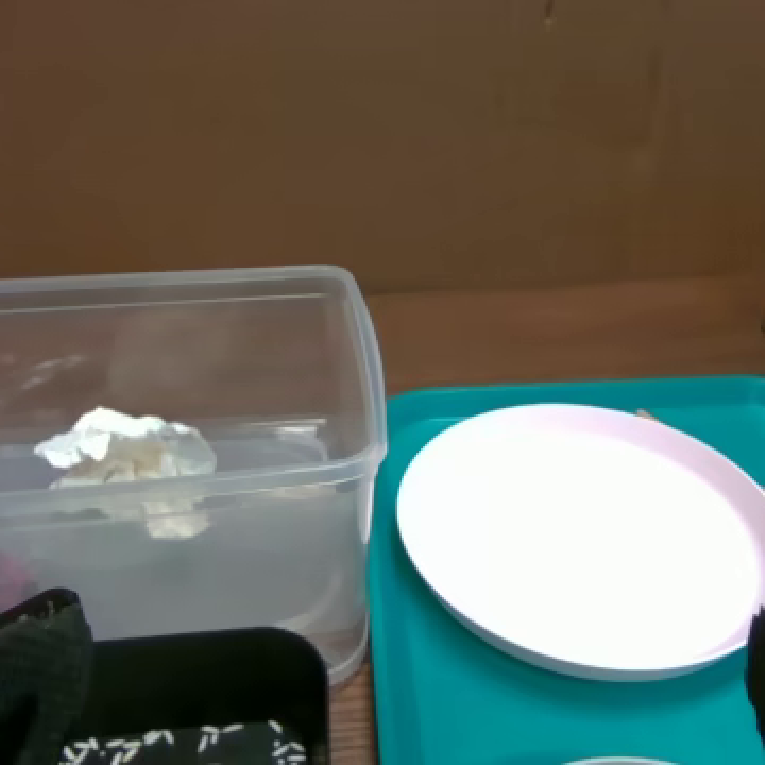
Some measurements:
Operator: Describe the move, relative to the hand, that would put the fingertips at the teal tray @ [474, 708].
[a] right 0.02 m, then up 0.16 m, then forward 0.11 m [b] right 0.02 m, then down 0.16 m, then forward 0.11 m [c] left 0.02 m, then down 0.16 m, then forward 0.11 m [d] left 0.02 m, then up 0.16 m, then forward 0.11 m
Robot: b
